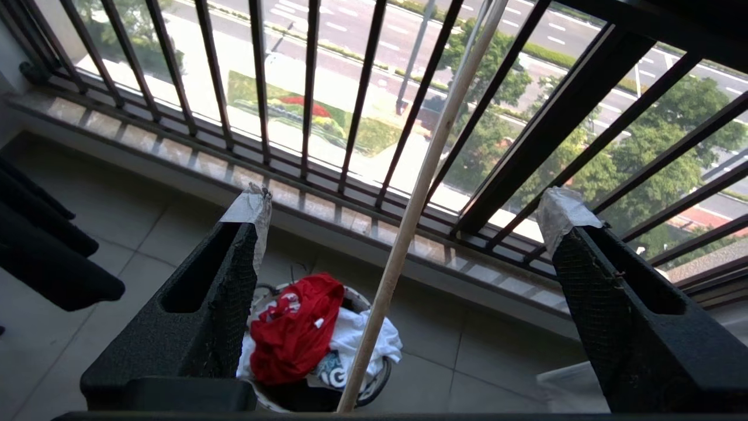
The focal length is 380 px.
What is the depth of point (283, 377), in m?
0.879
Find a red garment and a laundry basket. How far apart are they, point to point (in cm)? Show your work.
Red garment: at (292, 342), depth: about 87.0 cm
Laundry basket: at (323, 398), depth: about 92.0 cm
Difference in the image plane: about 16.5 cm
Depth difference = 92.0 - 87.0 = 5.0 cm
Distance = sqrt(difference in the image plane^2 + depth difference^2) = sqrt(16.5^2 + 5.0^2) = 17.2 cm
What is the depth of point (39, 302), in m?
1.187
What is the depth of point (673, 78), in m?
0.619
